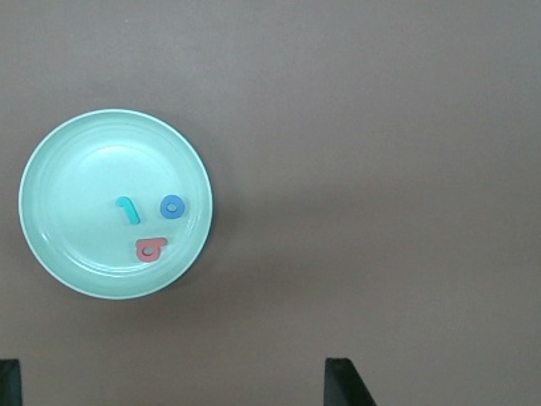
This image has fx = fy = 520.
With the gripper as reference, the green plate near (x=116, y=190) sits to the left.
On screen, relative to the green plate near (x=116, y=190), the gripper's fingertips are lower.
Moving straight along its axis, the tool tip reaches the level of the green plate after 38.8 centimeters.
